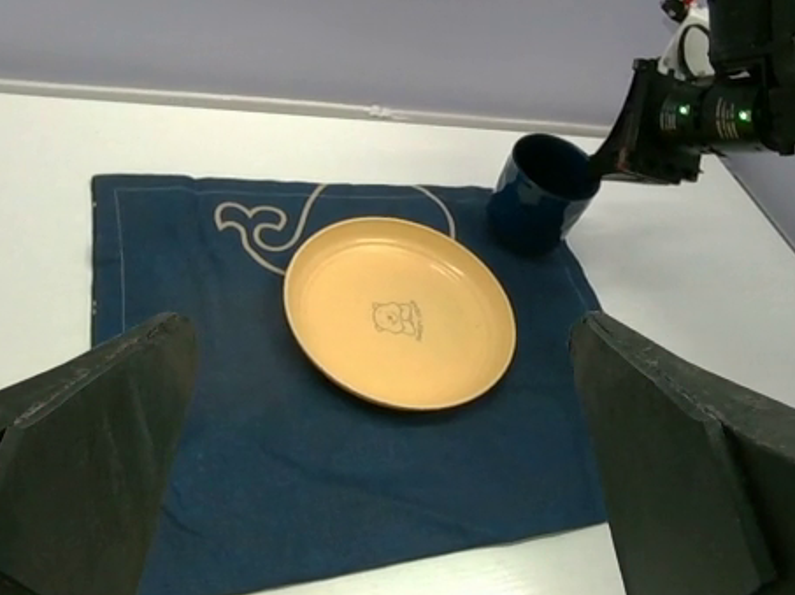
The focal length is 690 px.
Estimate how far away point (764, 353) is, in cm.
69.8
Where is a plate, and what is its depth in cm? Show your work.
Position in the image: (395, 309)
Edges: (286, 313), (513, 313)
Span in pixels = 513 - 286 = 227 px
Physical span ≈ 19.7 cm
Distance = focal length · physical span / span in pixels = 690 · 19.7 / 227 = 59.9 cm
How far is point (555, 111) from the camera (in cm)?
89.2
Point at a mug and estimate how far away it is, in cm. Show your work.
Position in the image: (548, 185)
Edges: (514, 251), (568, 143)
Span in pixels = √((568 - 514)² + (251 - 143)²) = 121 px
Physical span ≈ 11.6 cm
Distance = focal length · physical span / span in pixels = 690 · 11.6 / 121 = 66.1 cm
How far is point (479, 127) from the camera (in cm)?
83.8
